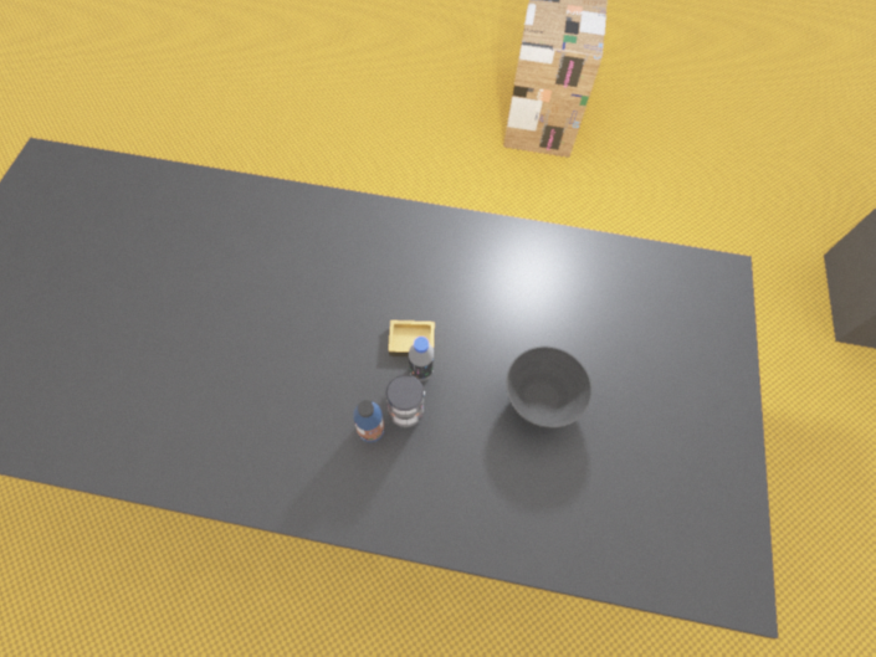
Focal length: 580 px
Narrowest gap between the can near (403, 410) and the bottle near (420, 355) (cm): 3.4 centimeters
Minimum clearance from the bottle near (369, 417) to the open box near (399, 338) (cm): 14.1 centimeters
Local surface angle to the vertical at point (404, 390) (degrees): 90 deg
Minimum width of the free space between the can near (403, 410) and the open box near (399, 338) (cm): 8.6 centimeters
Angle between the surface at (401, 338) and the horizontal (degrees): 0 deg
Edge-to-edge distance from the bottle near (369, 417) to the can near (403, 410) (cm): 1.8 centimeters
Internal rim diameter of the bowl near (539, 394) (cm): 16.6 centimeters
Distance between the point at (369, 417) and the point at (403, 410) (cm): 6.6 centimeters
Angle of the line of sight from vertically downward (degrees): 27 deg
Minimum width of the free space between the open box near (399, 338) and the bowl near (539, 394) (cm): 17.0 centimeters
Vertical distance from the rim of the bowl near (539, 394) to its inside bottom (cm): 7.7 centimeters
